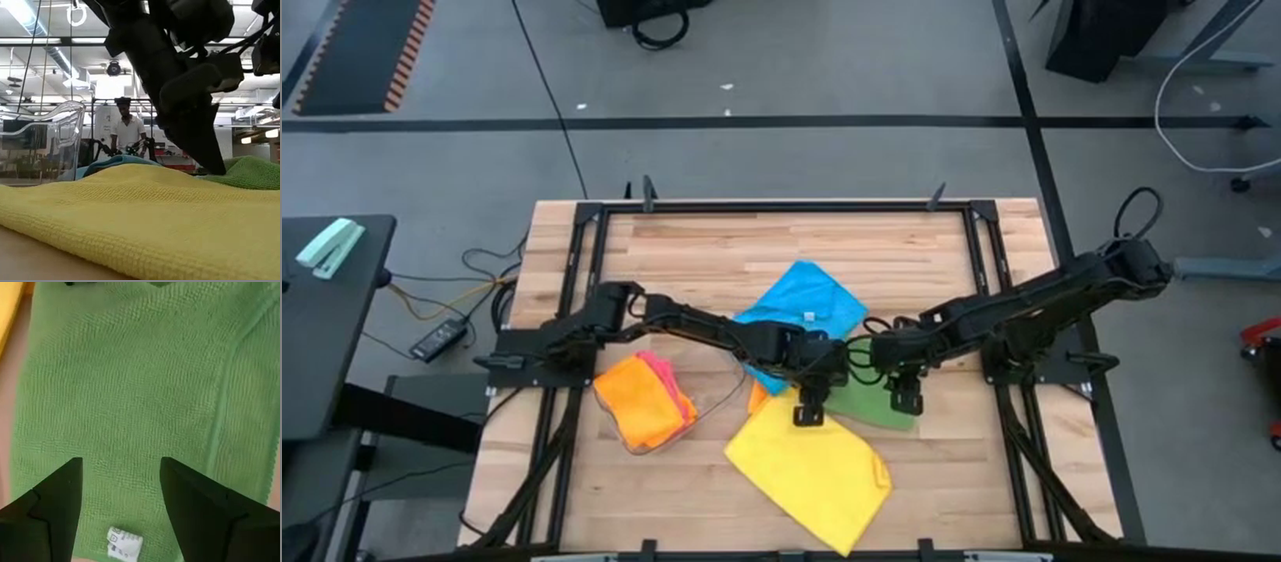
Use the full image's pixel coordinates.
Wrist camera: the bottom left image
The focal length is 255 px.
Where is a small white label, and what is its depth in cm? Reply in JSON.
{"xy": [123, 542], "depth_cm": 16.6}
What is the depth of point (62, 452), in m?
0.171
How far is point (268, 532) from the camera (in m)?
0.049
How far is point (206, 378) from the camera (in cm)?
15.6
